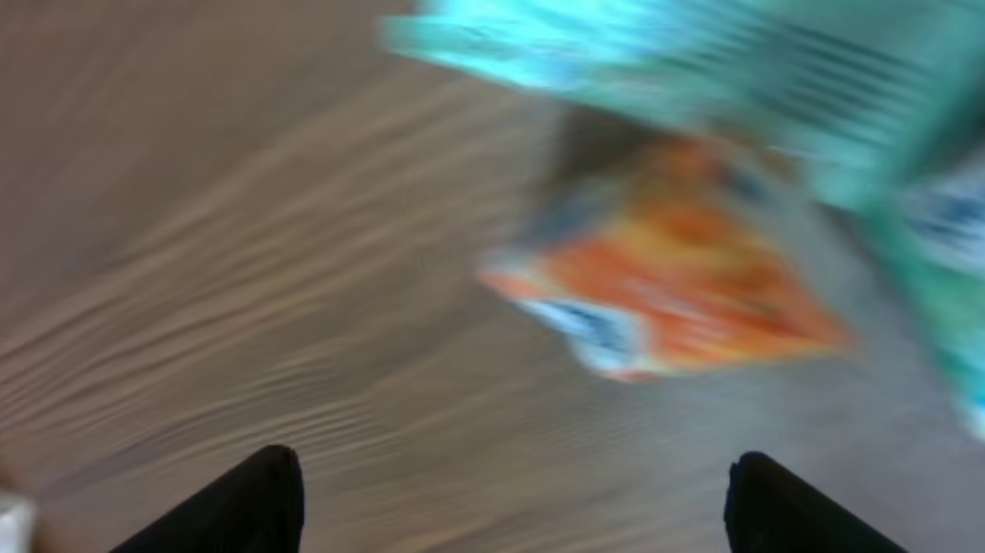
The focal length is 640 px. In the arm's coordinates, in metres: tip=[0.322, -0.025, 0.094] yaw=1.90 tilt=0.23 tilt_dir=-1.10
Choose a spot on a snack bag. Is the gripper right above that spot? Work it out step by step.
Snack bag: pixel (672, 263)
Spot straight below the gripper: (604, 215)
Offset right in the picture ≈ 0.021 m
Offset up in the picture ≈ -0.010 m
Picture right, in the arm's axes = (cos(yaw), sin(yaw)) = (cos(1.90), sin(1.90)) = (-0.323, 0.946)
Picture up, in the arm's axes = (-sin(yaw), cos(yaw)) = (-0.946, -0.323)
Move = offset right · picture right + offset up · picture up = 0.021 · (-0.323, 0.946) + (-0.010) · (-0.946, -0.323) = (0.003, 0.023) m
Goal = tip + move = (0.322, -0.025) + (0.003, 0.023) = (0.325, -0.002) m
Distance to move = √(0.003² + 0.023²) = 0.023 m
Lined up (within 0.02 m)? 0.023 ≥ 0.02, so no
